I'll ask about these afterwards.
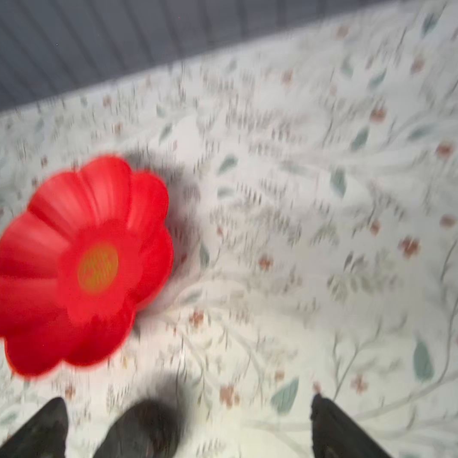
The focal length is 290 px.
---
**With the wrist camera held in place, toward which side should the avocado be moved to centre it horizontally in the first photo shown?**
Right

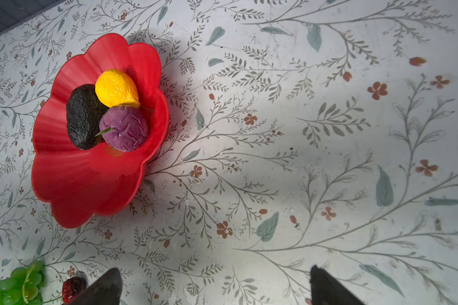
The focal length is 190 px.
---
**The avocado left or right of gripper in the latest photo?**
Left

